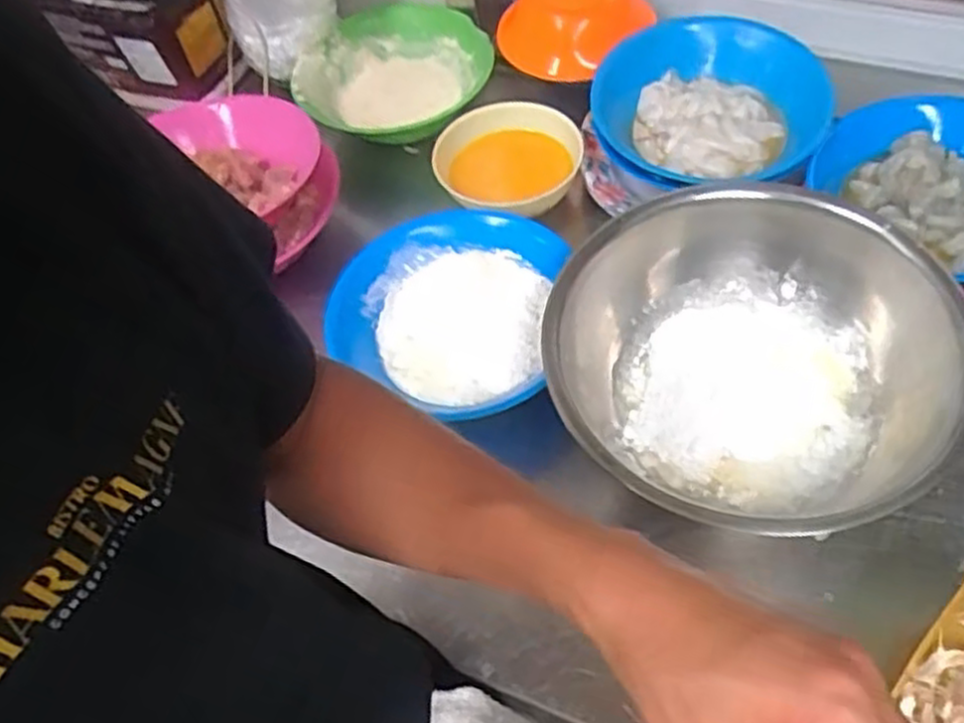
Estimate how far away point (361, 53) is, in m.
0.808
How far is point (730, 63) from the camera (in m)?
0.693
